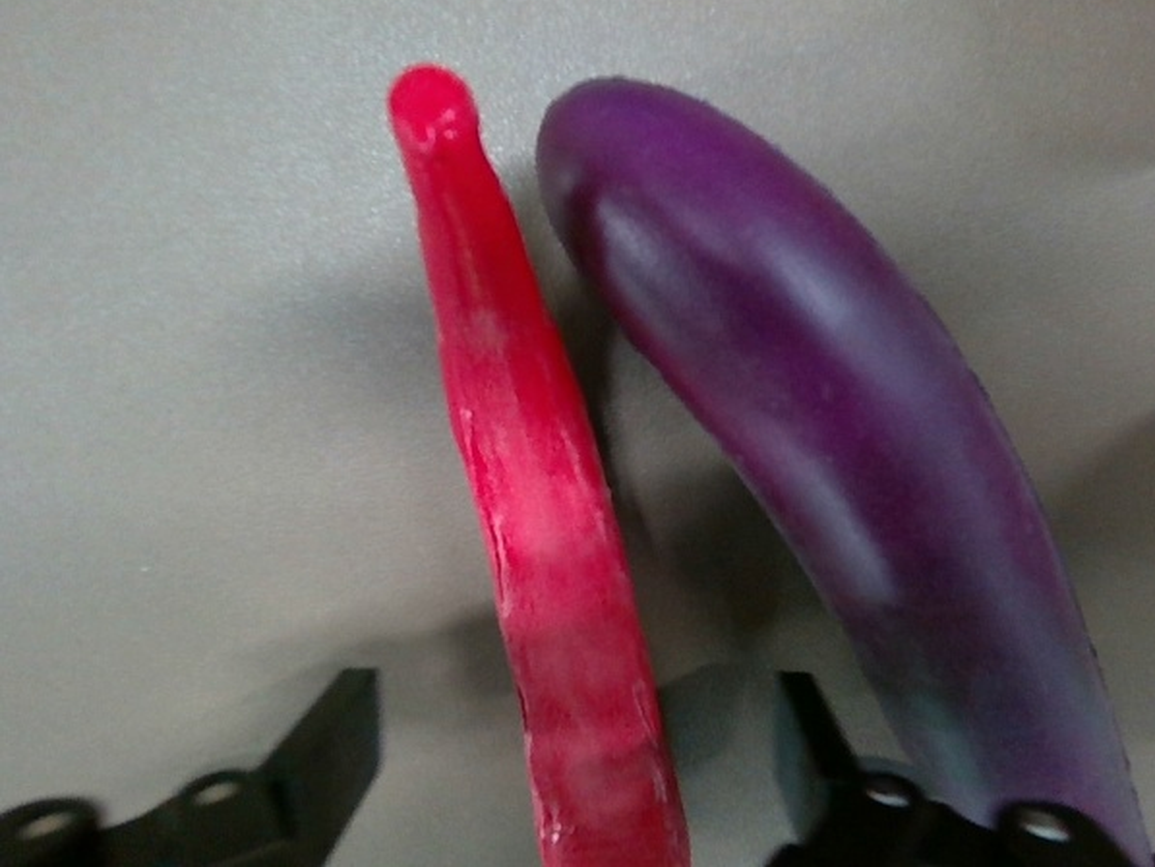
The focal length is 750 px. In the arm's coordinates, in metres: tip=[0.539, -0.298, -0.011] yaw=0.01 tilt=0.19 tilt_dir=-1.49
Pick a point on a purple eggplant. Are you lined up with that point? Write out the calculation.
Purple eggplant: pixel (830, 422)
Spot straight below the gripper: (578, 694)
Error right in the image ≈ 0.038 m
Error up in the image ≈ 0.076 m
Image right, in the arm's axes = (cos(yaw), sin(yaw)) = (cos(0.01), sin(0.01)) = (1.000, 0.010)
Image up, in the arm's axes = (-sin(yaw), cos(yaw)) = (-0.010, 1.000)
Move = error right × image right + error up × image up = 0.038 × (1.000, 0.010) + 0.076 × (-0.010, 1.000) = (0.037, 0.076) m
Target = tip + move = (0.539, -0.298) + (0.037, 0.076) = (0.576, -0.222) m
Length of the move = √(0.037² + 0.076²) = 0.085 m
Lined up (within 0.02 m)? 0.085 ≥ 0.02, so no
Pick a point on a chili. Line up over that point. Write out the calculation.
Chili: pixel (534, 517)
Spot straight below the gripper: (578, 694)
Error right in the image ≈ -0.003 m
Error up in the image ≈ 0.056 m
Image right, in the arm's axes = (cos(yaw), sin(yaw)) = (cos(0.01), sin(0.01)) = (1.000, 0.010)
Image up, in the arm's axes = (-sin(yaw), cos(yaw)) = (-0.010, 1.000)
Move = error right × image right + error up × image up = -0.003 × (1.000, 0.010) + 0.056 × (-0.010, 1.000) = (-0.004, 0.056) m
Target = tip + move = (0.539, -0.298) + (-0.004, 0.056) = (0.535, -0.242) m
Length of the move = √((-0.004)² + 0.056²) = 0.056 m
Lined up already (within 0.02 m)? 0.056 ≥ 0.02, so no
